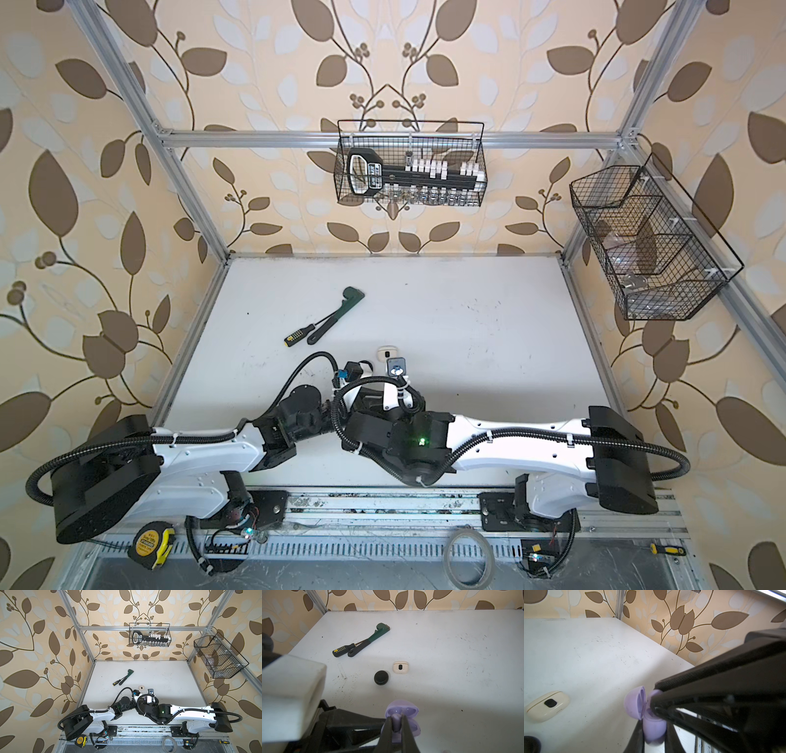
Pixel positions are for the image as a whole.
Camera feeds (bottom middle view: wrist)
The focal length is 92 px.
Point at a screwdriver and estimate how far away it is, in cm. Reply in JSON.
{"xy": [343, 650], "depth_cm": 37.9}
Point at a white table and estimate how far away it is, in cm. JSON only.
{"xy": [446, 646], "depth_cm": 37.4}
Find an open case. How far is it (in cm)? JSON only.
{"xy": [413, 728], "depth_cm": 11.3}
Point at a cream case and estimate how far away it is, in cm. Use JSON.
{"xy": [400, 667], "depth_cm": 31.1}
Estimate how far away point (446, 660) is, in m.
0.341
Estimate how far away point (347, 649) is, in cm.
38.9
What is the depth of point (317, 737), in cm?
8.4
